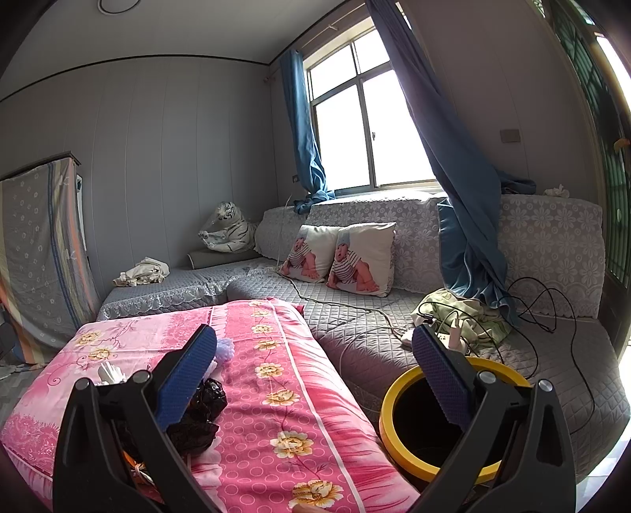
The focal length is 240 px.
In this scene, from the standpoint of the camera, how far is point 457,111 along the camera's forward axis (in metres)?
1.078

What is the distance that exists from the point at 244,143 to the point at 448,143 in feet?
7.480

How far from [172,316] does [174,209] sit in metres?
1.935

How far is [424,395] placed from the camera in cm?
36.5

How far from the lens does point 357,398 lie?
63.0 cm

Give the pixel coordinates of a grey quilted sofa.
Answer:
(549, 365)

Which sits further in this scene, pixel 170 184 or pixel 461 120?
pixel 170 184

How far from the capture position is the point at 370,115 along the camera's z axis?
1.771 meters

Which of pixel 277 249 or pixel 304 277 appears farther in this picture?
pixel 277 249

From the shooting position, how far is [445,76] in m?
1.058

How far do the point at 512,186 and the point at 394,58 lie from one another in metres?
1.001

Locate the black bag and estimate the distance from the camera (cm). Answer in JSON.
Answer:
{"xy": [196, 414], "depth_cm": 24.0}

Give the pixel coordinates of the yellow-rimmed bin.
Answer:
[429, 418]

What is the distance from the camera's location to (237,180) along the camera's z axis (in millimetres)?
2523

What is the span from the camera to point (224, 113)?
231.2 centimetres

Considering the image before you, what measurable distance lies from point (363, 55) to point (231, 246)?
7.382 feet

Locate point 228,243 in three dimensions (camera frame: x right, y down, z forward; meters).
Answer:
(-0.849, -0.125, 2.260)

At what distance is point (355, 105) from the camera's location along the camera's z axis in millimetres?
1859

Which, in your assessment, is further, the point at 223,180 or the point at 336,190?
the point at 223,180

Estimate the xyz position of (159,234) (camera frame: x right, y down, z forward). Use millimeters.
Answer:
(-1555, -215, 2064)
